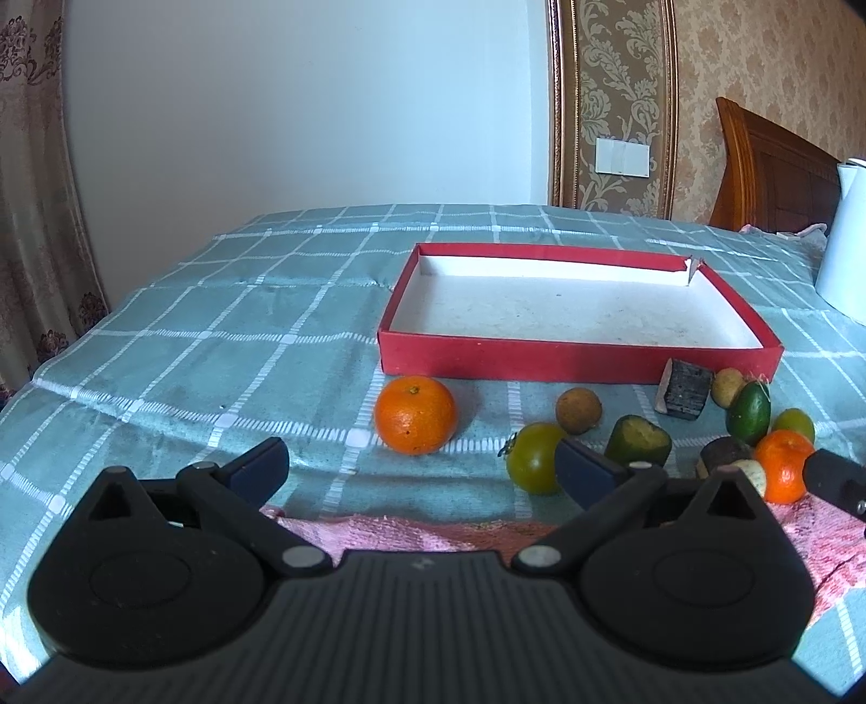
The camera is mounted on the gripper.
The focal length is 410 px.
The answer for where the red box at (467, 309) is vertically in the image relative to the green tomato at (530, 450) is up.
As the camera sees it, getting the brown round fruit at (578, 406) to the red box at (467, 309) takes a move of 5 cm to the left, 6 cm up and 14 cm forward.
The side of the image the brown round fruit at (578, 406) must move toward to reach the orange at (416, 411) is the left.
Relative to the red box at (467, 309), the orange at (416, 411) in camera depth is closer.
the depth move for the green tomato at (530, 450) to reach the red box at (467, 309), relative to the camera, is farther
